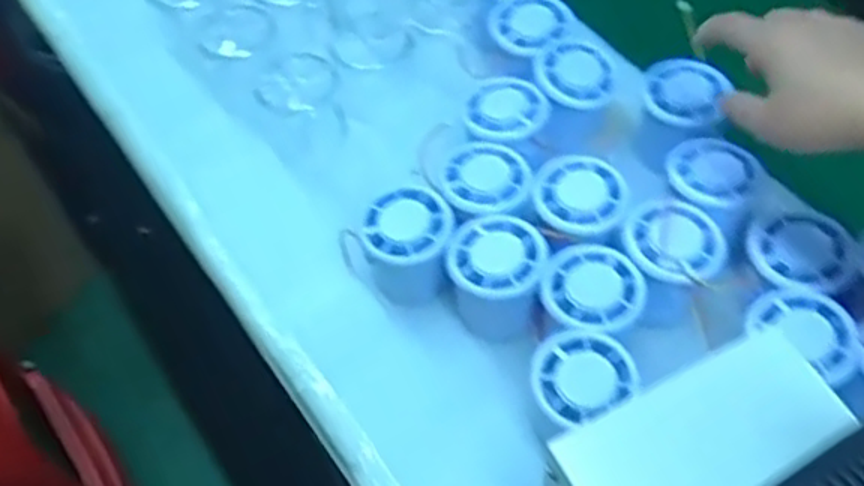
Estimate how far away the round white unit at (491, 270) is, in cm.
52.7
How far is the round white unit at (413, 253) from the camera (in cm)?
54.2
